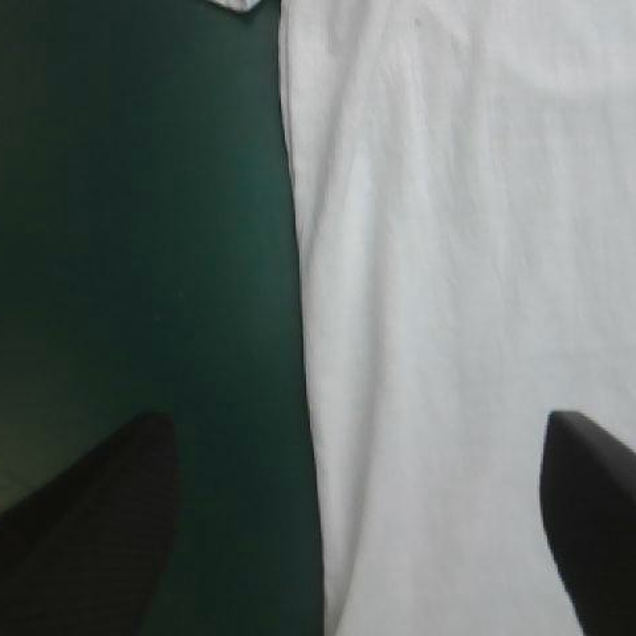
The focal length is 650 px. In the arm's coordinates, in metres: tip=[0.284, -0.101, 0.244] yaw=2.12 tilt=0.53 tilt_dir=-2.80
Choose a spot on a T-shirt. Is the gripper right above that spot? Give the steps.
T-shirt: at (537, 293)
Where the gripper would land: (320, 416)
Error right in the image ≈ 0.099 m
Error up in the image ≈ 0.051 m
Image right, in the arm's axes = (cos(yaw), sin(yaw)) = (cos(2.12), sin(2.12)) = (-0.522, 0.853)
Image up, in the arm's axes = (-sin(yaw), cos(yaw)) = (-0.853, -0.522)
Move = error right × image right + error up × image up = 0.099 × (-0.522, 0.853) + 0.051 × (-0.853, -0.522) = (-0.095, 0.058) m
New position = tip + move = (0.284, -0.101) + (-0.095, 0.058) = (0.189, -0.043) m
Length of the move = √((-0.095)² + 0.058²) = 0.111 m
Lined up (within 0.02 m)? 0.111 ≥ 0.02, so no
